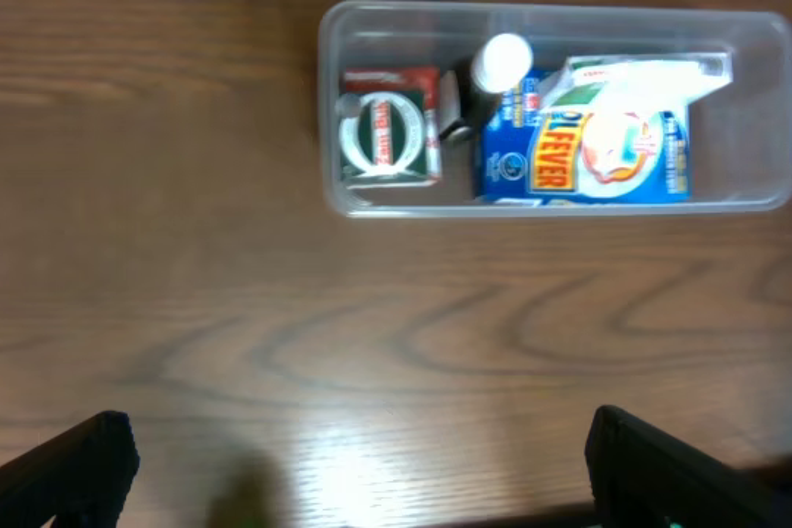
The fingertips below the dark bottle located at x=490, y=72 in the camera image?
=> Yes.
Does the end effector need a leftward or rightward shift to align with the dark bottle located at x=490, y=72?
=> That's right.
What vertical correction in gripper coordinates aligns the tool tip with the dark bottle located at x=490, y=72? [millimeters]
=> Move the gripper 50 mm up.
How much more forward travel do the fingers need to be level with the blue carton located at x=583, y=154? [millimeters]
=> Still 307 mm.
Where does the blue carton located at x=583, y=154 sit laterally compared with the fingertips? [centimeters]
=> Best guess: 18.6 cm right.
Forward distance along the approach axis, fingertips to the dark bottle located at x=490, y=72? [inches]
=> About 9.4 in.
